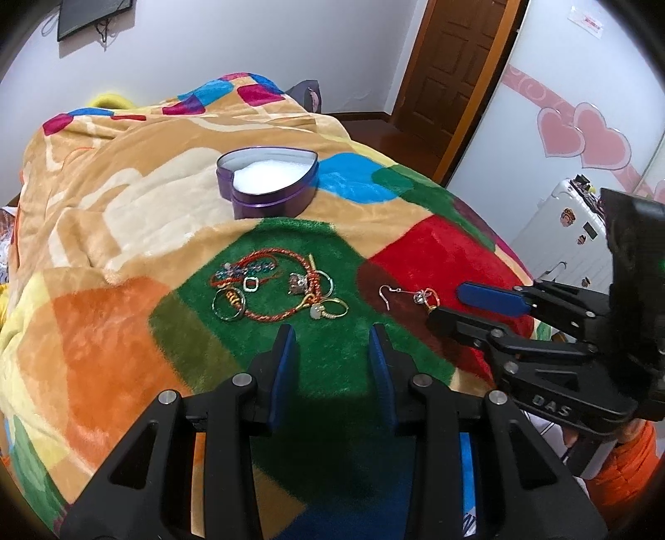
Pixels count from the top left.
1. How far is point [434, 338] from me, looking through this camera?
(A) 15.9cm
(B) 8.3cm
A
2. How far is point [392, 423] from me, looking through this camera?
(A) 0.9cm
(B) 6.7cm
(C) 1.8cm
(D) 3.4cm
B
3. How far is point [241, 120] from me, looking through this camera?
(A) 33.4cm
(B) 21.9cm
A
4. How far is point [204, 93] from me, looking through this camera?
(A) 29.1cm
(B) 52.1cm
B
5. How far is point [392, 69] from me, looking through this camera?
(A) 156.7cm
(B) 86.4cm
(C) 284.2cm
A
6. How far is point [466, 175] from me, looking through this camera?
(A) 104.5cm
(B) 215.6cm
A
